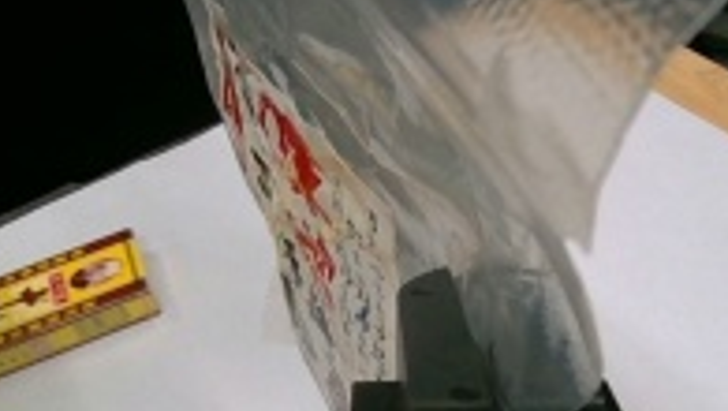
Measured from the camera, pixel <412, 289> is 0.108 m away.
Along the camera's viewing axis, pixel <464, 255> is 0.098 m out.
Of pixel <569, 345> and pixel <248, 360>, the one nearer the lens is pixel <569, 345>.
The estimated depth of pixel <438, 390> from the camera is 0.079 m.
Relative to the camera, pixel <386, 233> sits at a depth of 0.135 m.
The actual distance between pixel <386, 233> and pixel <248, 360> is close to 0.340 m.
